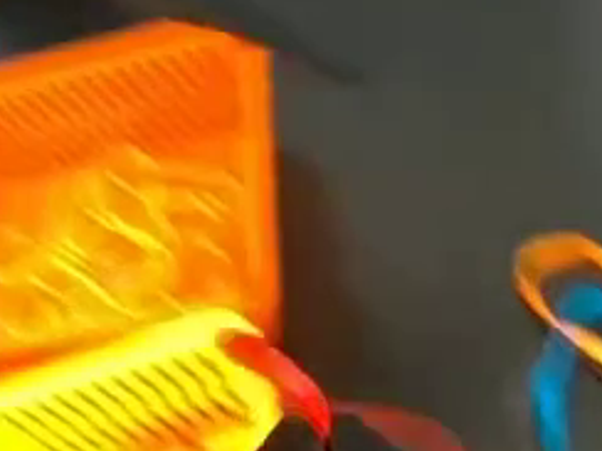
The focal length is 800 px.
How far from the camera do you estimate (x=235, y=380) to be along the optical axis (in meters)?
0.257

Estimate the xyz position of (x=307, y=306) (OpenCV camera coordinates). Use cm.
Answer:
(0.2, 3.0, 29.4)

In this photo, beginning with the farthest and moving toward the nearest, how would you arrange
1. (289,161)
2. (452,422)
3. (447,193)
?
(289,161)
(447,193)
(452,422)

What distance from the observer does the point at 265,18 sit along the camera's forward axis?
0.394ft

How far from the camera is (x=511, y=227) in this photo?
11.35 inches

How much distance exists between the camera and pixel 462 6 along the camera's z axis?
1.104 ft

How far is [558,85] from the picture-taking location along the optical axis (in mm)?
309

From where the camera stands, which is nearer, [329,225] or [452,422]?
[452,422]

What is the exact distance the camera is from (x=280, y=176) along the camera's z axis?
32.3cm

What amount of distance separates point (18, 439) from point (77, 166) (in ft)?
0.415

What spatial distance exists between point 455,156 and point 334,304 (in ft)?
0.237

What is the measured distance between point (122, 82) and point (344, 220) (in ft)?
0.328

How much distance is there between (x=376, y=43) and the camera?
1.114 ft

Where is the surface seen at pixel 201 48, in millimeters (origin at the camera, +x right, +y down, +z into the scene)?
(-37, -64, 296)

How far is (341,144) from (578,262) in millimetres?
101

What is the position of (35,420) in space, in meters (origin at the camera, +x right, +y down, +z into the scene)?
(-0.089, 0.065, 0.257)

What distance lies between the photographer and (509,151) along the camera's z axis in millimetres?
302

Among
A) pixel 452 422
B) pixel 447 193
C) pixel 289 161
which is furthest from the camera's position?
pixel 289 161

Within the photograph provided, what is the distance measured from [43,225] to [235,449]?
132mm

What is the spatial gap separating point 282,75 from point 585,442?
0.618 feet

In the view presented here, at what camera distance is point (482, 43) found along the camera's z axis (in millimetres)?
326

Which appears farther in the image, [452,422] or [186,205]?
[186,205]

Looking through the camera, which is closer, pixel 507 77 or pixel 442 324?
pixel 442 324
